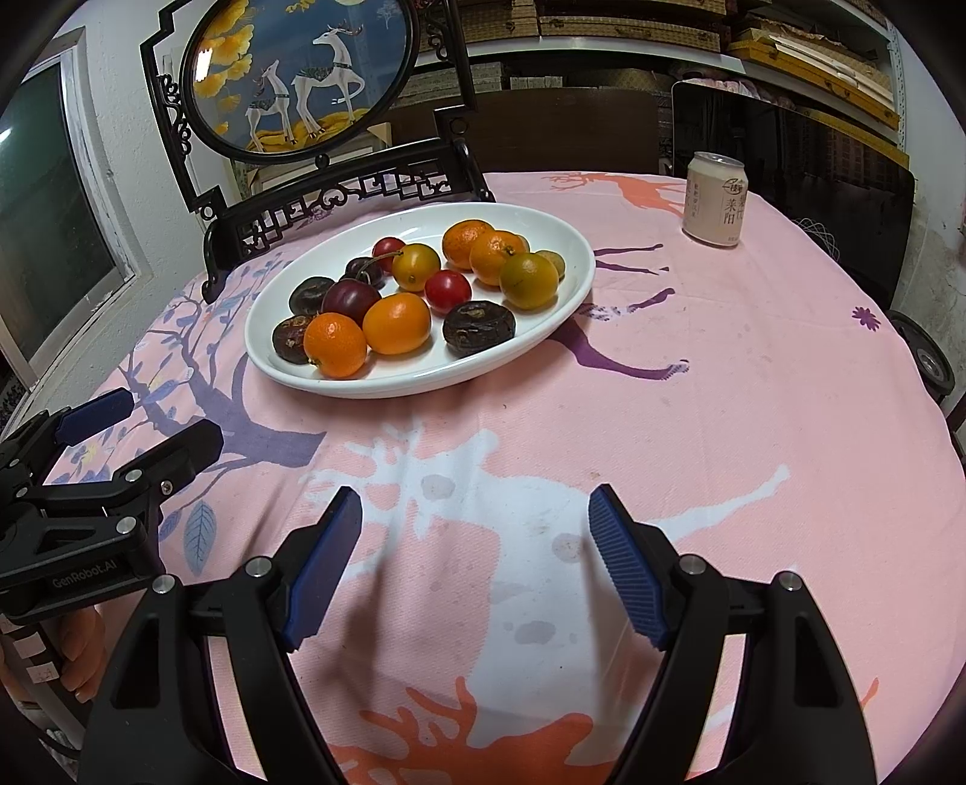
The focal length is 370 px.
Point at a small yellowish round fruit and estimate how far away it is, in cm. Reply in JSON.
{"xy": [528, 276], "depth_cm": 21.6}
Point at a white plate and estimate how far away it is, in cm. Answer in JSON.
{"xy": [417, 221], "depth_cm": 34.0}
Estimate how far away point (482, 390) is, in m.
0.20
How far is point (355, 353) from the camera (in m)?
0.20
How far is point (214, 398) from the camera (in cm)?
23.4
